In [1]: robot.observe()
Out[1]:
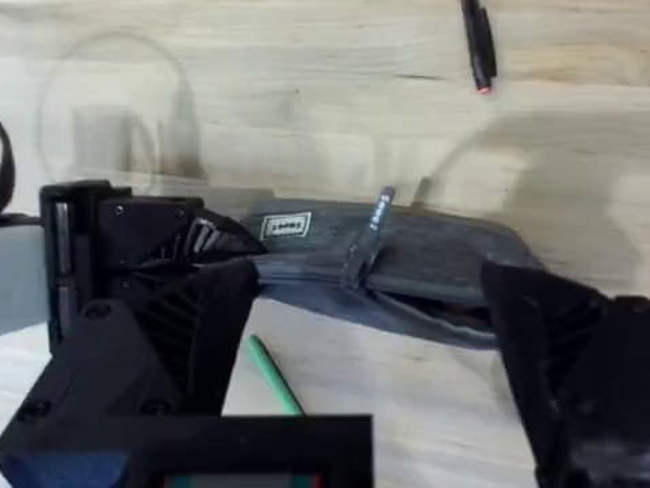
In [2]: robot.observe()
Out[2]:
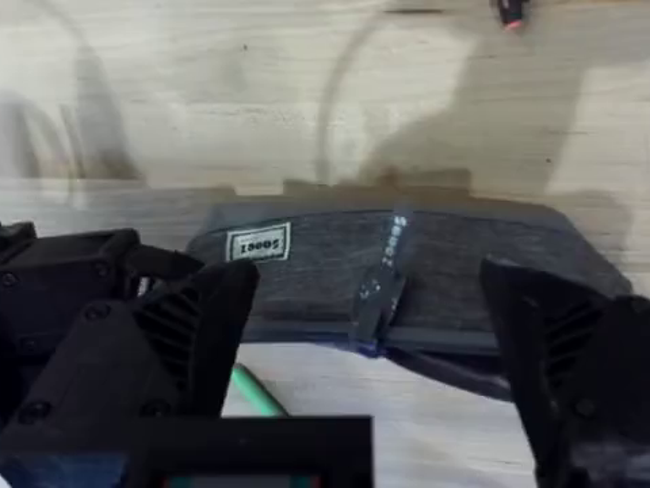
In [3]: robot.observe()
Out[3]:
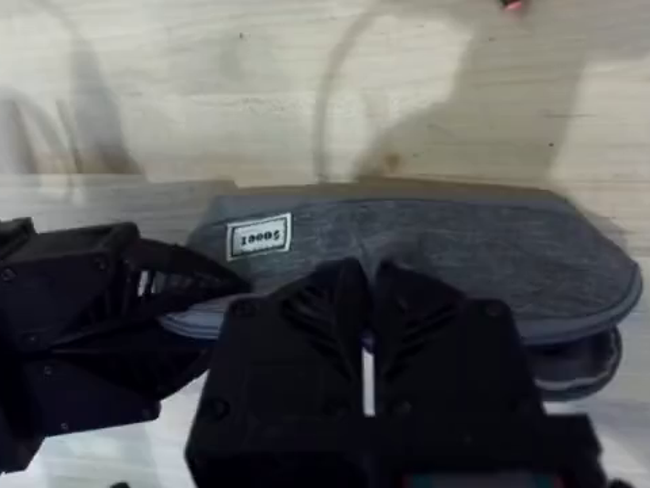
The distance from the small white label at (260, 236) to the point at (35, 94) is 17.6 cm.
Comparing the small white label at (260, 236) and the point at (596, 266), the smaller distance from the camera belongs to the point at (596, 266).
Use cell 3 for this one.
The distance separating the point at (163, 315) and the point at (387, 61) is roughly 16.8 cm.
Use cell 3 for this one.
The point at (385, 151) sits 27.2 cm from the camera.
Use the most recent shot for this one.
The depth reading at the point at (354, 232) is 23.7 cm.
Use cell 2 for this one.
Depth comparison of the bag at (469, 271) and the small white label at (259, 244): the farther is the small white label.
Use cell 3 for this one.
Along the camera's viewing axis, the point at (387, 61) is 25.6 cm out.
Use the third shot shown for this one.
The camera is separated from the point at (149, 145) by 30.6 cm.
